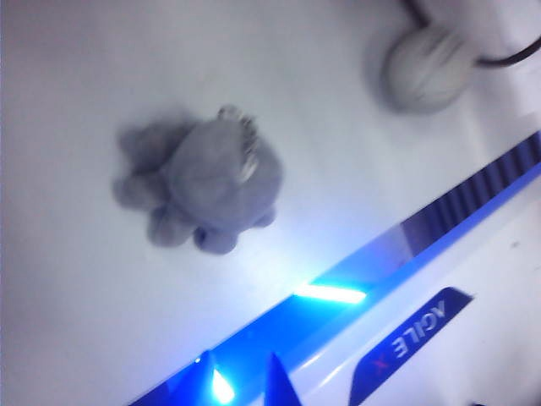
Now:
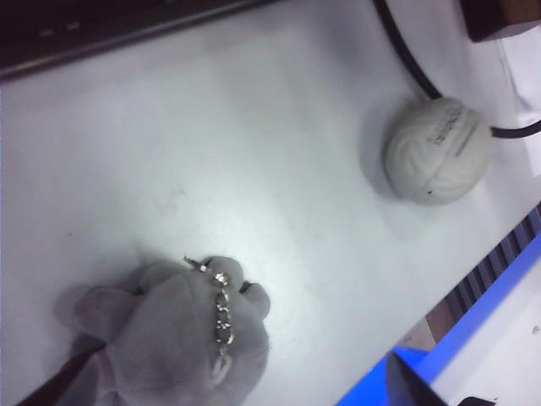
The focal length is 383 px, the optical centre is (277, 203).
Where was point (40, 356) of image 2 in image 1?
[108, 177]
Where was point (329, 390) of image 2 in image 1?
[326, 255]
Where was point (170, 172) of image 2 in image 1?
[207, 58]
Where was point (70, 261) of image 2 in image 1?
[132, 111]
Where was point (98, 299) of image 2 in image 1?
[154, 133]
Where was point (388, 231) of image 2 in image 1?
[383, 137]
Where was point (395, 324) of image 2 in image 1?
[385, 215]
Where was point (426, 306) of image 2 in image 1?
[413, 206]
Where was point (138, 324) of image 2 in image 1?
[186, 142]
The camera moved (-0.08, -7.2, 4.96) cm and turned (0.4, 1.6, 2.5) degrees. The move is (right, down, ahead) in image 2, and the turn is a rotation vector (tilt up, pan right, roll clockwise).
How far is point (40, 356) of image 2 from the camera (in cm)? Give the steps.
Match in image 1: (108, 177)
Lens distortion: small
Without the rotation = (108, 177) rotated by (-0.4, -1.6, -2.5) degrees = (94, 187)
Shift in y = 187 − 356 = -169 px
Pixels from centre = 187 − 203 = -16 px
Depth = (focal length × move down − pixels from centre × move ahead) / shift = (383 × (-7.2) − (-16) × 4.96) / (-169) = (-2757.6 − (-79.36)) / (-169) = -2678.24 / (-169) = 15.8 cm
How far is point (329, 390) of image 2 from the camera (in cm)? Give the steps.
Match in image 1: (326, 255)
Lens distortion: small
Without the rotation = (326, 255) rotated by (-0.4, -1.6, -2.5) degrees = (317, 256)
Shift in y = 256 − 390 = -134 px
Pixels from centre = 256 − 203 = 53 px
Depth = (focal length × move down − pixels from centre × move ahead) / shift = (383 × (-7.2) − 53 × 4.96) / (-134) = (-2757.6 − 262.88) / (-134) = -3020.48 / (-134) = 22.5 cm
